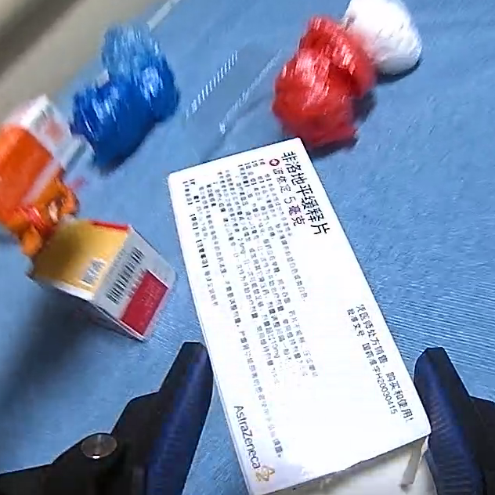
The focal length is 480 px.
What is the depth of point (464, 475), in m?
0.077
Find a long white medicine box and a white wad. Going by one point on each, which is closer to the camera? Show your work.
Long white medicine box: pixel (285, 294), depth ≈ 11.7 cm
White wad: pixel (385, 34), depth ≈ 27.3 cm
Compare the depths: 11.7 < 27.3
Answer: long white medicine box
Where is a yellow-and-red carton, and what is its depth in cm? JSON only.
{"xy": [105, 278], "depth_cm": 22.4}
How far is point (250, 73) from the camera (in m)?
0.383
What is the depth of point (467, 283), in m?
0.188
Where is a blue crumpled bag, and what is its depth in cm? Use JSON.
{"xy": [124, 102], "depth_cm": 37.0}
